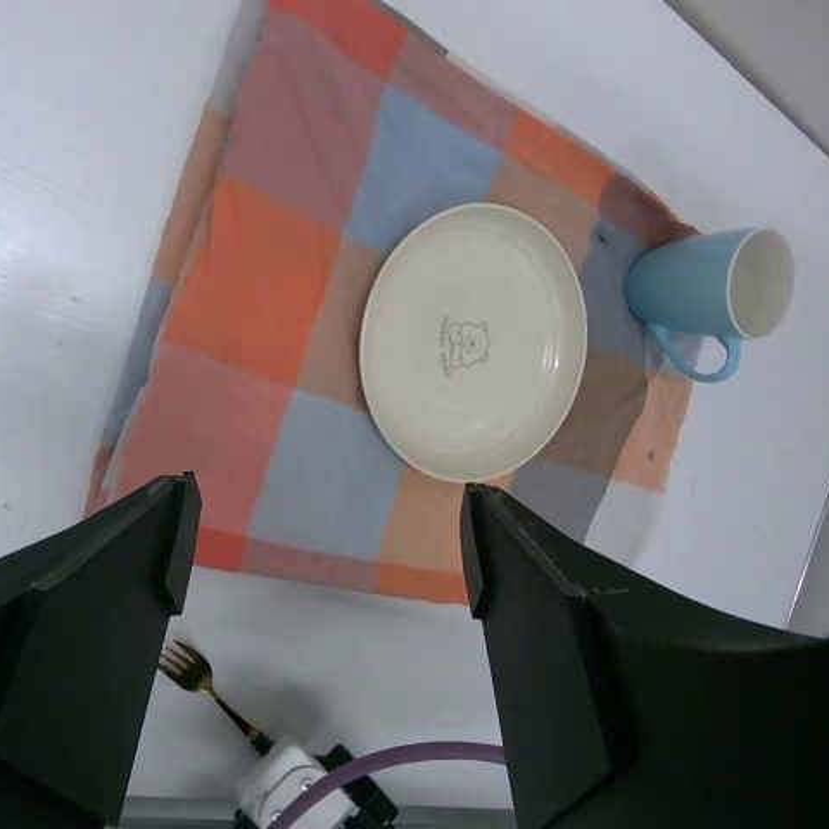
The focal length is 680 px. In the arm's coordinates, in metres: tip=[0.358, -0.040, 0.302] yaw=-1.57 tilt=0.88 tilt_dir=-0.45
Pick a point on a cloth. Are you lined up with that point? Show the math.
Cloth: at (342, 133)
Where the gripper would land if it went straight down: (120, 397)
Offset right in the image ~ 0.137 m
Offset up in the image ~ 0.166 m
Image right, in the arm's axes = (cos(yaw), sin(yaw)) = (cos(-1.57), sin(-1.57)) = (0.001, -1.000)
Image up, in the arm's axes = (-sin(yaw), cos(yaw)) = (1.000, 0.001)
Move = offset right * image right + offset up * image up = 0.137 * (0.001, -1.000) + 0.166 * (1.000, 0.001) = (0.166, -0.137) m
Target = tip + move = (0.358, -0.040) + (0.166, -0.137) = (0.524, -0.177) m
Distance to move = sqrt(0.166**2 + (-0.137)**2) = 0.215 m
Lined up (within 0.02 m)? 0.215 >= 0.02, so no
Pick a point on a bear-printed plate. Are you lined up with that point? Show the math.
Bear-printed plate: at (474, 332)
Where the gripper would land if it went straight down: (120, 397)
Offset right in the image ~ 0.251 m
Offset up in the image ~ 0.043 m
Image right, in the arm's axes = (cos(yaw), sin(yaw)) = (cos(-1.57), sin(-1.57)) = (0.001, -1.000)
Image up, in the arm's axes = (-sin(yaw), cos(yaw)) = (1.000, 0.001)
Move = offset right * image right + offset up * image up = 0.251 * (0.001, -1.000) + 0.043 * (1.000, 0.001) = (0.043, -0.251) m
Target = tip + move = (0.358, -0.040) + (0.043, -0.251) = (0.401, -0.291) m
Distance to move = sqrt(0.043**2 + (-0.251)**2) = 0.255 m
Lined up (within 0.02 m)? 0.255 >= 0.02, so no
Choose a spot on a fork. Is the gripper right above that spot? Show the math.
Fork: at (185, 665)
Where the gripper would land if it went straight down: (120, 397)
Offset right in the image ~ 0.038 m
Offset up in the image ~ -0.180 m
Image right, in the arm's axes = (cos(yaw), sin(yaw)) = (cos(-1.57), sin(-1.57)) = (0.001, -1.000)
Image up, in the arm's axes = (-sin(yaw), cos(yaw)) = (1.000, 0.001)
Move = offset right * image right + offset up * image up = 0.038 * (0.001, -1.000) + (-0.180) * (1.000, 0.001) = (-0.180, -0.038) m
Target = tip + move = (0.358, -0.040) + (-0.180, -0.038) = (0.178, -0.078) m
Distance to move = sqrt((-0.180)**2 + (-0.038)**2) = 0.184 m
Lined up (within 0.02 m)? 0.184 >= 0.02, so no
